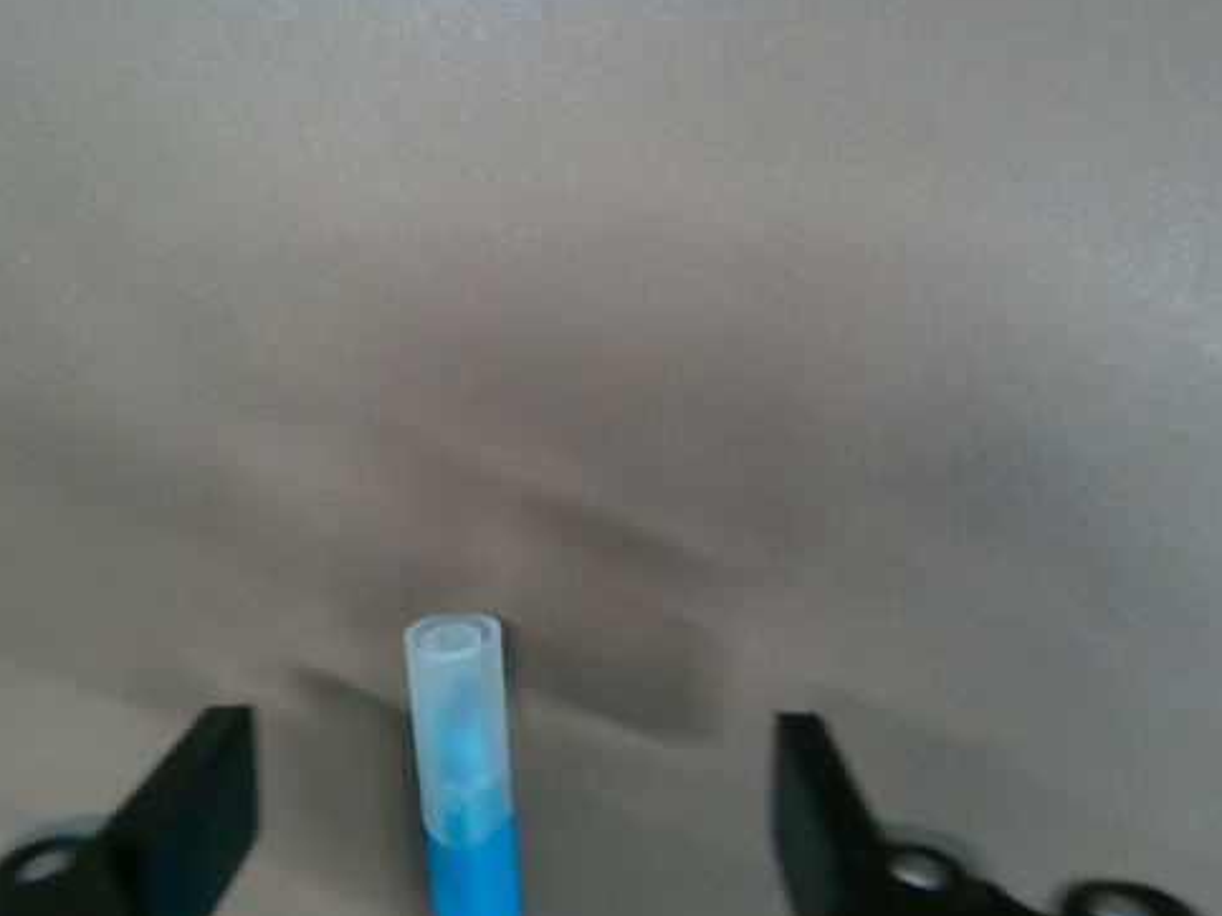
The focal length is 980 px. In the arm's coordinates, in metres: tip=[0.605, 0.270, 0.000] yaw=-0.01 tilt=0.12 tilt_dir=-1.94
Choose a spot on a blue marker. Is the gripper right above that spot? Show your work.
Blue marker: at (461, 727)
Where the gripper would land: (525, 735)
Gap right in the picture ≈ -0.009 m
Gap up in the picture ≈ 0.006 m
Picture right, in the arm's axes = (cos(yaw), sin(yaw)) = (cos(-0.01), sin(-0.01)) = (1.000, -0.010)
Picture up, in the arm's axes = (-sin(yaw), cos(yaw)) = (0.010, 1.000)
Move = gap right * picture right + gap up * picture up = -0.009 * (1.000, -0.010) + 0.006 * (0.010, 1.000) = (-0.009, 0.006) m
Target = tip + move = (0.605, 0.270) + (-0.009, 0.006) = (0.596, 0.276) m
Distance to move = sqrt((-0.009)^2 + 0.006^2) = 0.011 m
Lined up (within 0.02 m)? 0.011 < 0.02, so yes
